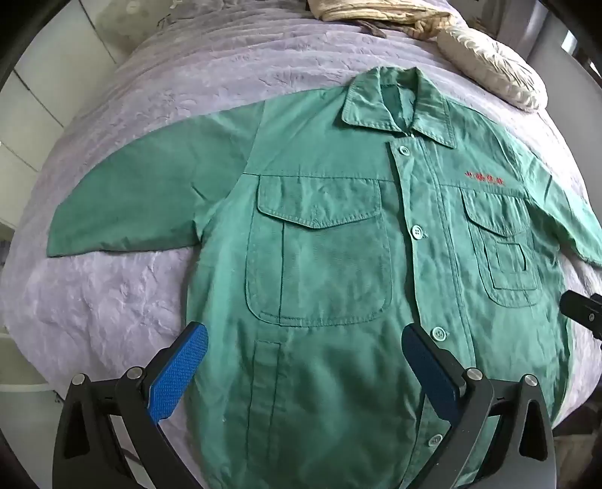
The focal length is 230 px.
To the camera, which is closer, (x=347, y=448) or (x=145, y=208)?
(x=347, y=448)

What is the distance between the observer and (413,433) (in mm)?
147

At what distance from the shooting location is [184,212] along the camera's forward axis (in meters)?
0.25

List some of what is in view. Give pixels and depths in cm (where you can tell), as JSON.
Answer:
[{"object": "lilac bedspread", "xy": [112, 301], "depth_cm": 22.2}, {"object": "cream quilted pillow", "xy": [492, 67]}, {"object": "green work jacket", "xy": [331, 241], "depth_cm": 23.5}]

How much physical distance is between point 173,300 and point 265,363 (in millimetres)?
124

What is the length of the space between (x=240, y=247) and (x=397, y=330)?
173mm

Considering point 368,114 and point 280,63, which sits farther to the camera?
point 280,63

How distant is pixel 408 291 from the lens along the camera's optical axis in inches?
8.22

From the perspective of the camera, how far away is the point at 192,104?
1.021 ft

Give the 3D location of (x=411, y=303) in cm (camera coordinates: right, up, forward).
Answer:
(10.3, -4.5, 20.2)

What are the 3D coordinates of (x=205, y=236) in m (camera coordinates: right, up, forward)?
(-0.105, 0.021, 0.237)

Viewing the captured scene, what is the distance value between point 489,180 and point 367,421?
1.138ft

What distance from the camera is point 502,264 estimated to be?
0.21 meters

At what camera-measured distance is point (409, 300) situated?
0.669 ft

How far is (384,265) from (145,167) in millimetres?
361

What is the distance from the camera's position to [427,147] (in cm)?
26.4

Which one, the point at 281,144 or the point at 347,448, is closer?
the point at 347,448

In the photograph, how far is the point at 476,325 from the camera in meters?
0.18
